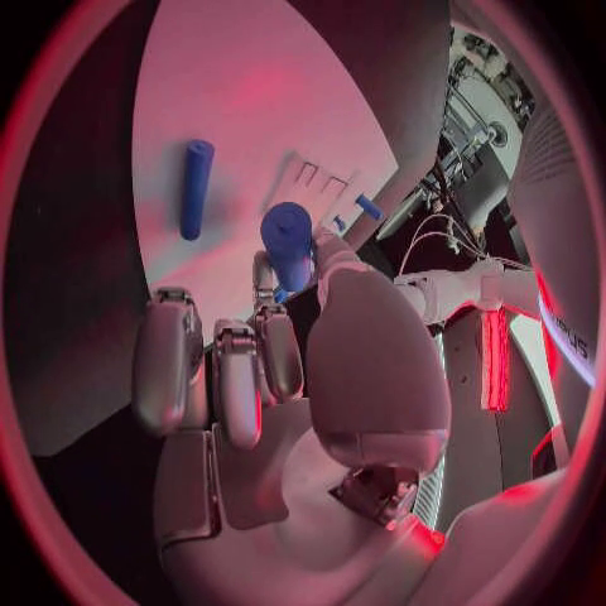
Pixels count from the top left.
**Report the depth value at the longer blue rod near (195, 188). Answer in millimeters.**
71 mm

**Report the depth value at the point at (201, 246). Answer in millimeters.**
127 mm

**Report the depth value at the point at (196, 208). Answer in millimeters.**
80 mm

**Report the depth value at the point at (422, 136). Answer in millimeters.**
227 mm

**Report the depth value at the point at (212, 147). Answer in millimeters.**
67 mm

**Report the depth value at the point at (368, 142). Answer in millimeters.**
157 mm

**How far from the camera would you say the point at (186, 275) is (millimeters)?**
137 mm

